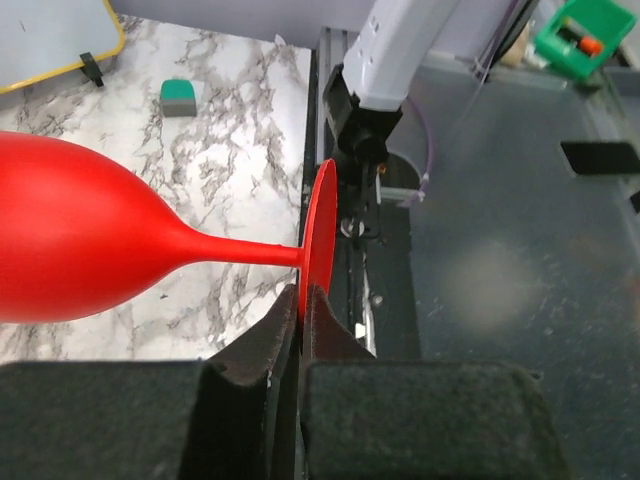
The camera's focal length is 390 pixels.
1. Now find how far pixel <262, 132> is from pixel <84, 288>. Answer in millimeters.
442 mm
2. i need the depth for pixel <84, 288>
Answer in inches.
5.6 in
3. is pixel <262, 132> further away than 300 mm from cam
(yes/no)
Yes
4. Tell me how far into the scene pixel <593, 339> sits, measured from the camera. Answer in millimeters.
491 mm
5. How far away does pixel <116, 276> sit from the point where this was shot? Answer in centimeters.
14.6 cm
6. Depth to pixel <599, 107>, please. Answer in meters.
0.733 m
